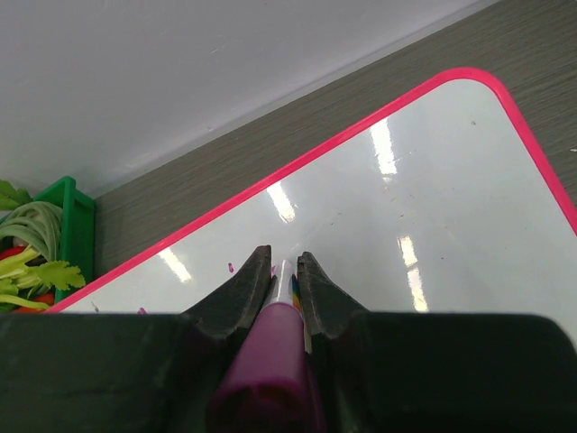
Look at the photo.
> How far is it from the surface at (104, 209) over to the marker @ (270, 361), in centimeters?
60.5 centimeters.
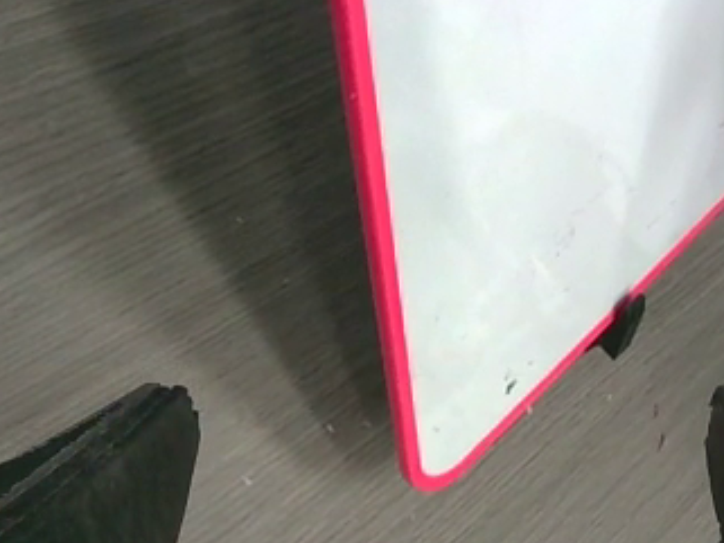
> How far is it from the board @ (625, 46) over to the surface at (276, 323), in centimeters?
14.5 centimeters.
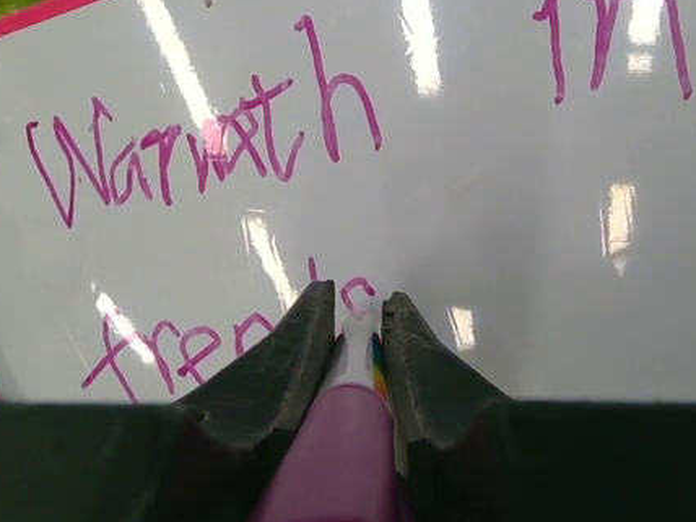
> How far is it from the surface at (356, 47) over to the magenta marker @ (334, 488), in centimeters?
15.3 centimeters.
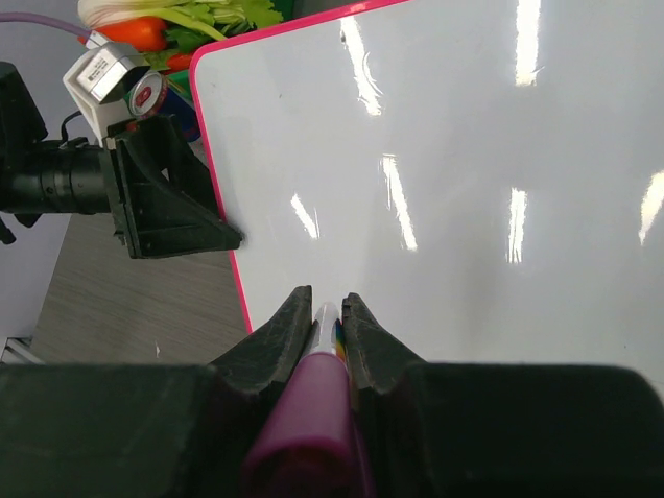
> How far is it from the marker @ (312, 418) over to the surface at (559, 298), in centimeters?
22.1 centimeters.
